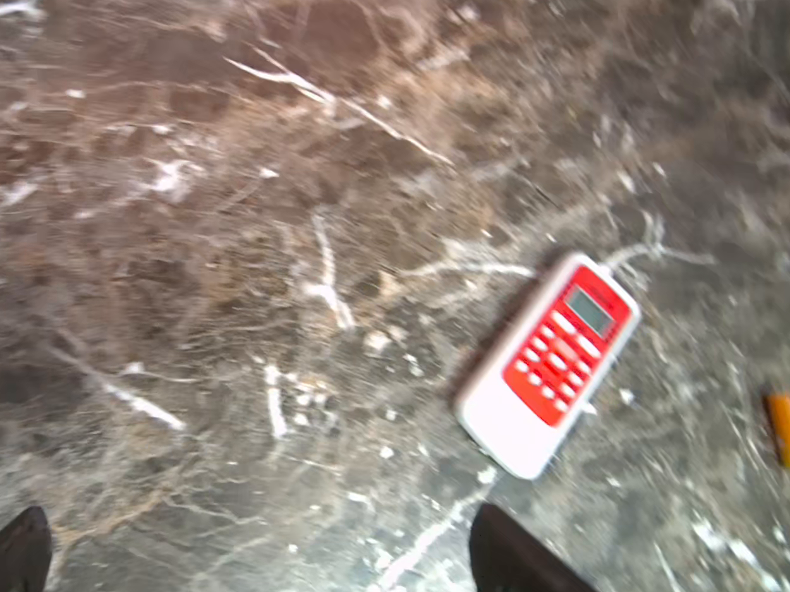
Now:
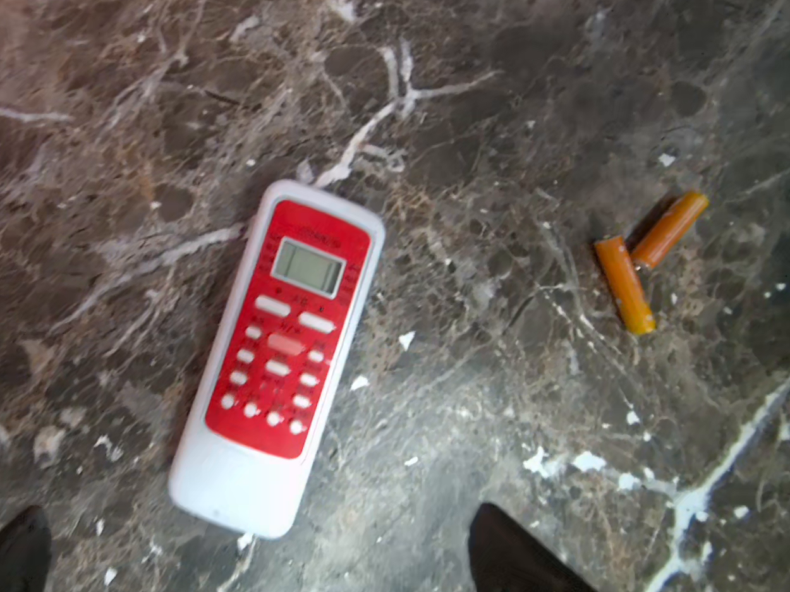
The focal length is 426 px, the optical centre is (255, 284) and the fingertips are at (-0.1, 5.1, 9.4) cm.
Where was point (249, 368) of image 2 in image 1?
[539, 352]
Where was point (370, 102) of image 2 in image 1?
[631, 239]
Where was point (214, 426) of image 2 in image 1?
[506, 378]
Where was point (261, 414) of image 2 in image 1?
[539, 385]
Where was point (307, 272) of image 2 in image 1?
[587, 314]
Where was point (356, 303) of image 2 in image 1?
[615, 348]
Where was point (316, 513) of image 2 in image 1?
[539, 484]
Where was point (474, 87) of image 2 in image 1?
[700, 263]
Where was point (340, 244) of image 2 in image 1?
[612, 307]
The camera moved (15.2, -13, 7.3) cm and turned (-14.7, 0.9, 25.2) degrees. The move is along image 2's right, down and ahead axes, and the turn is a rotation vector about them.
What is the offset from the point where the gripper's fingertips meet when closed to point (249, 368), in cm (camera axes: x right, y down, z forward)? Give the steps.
Match in image 1: (539, 352)
Lens distortion: small
Without the rotation = (539, 352) rotated by (14.7, -0.9, -25.2) degrees = (516, 117)
Disparity in x = 516 - 249 = 267 px
Pixels from centre = 516 - 255 = 261 px
Depth = (focal length * move right - pixels from centre * move ahead) / disparity = (426 * 15.2 - 261 * 7.3) / 267 = (6475.2 - 1905.3) / 267 = 4569.9 / 267 = 17.1 cm
Right of the camera ≈ -0.2 cm
Down from the camera ≈ 3.1 cm
Offset = (right, down, depth) - fingertips = (-0.2, 3.1, 17.1) - (-0.1, 5.1, 9.4) = (-0.1, -2.0, 7.7) cm
Would the fingertips close on that exact spot? no
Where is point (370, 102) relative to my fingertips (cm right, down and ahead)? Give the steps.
Match in image 1: (631, 239)
Lens distortion: small
Without the rotation = (631, 239) rotated by (14.7, -0.9, -25.2) degrees = (577, -49)
Disparity in x = 577 - 370 = 207 px
Pixels from centre = 577 - 255 = 322 px
Depth = (focal length * move right - pixels from centre * move ahead) / disparity = (426 * 15.2 - 322 * 7.3) / 207 = (6475.2 - 2350.6) / 207 = 4124.6 / 207 = 19.9 cm
Right of the camera ≈ 5.4 cm
Down from the camera ≈ -8.0 cm
Offset = (right, down, depth) - fingertips = (5.4, -8.0, 19.9) - (-0.1, 5.1, 9.4) = (5.5, -13.1, 10.5) cm
Would the fingertips close on that exact spot? no
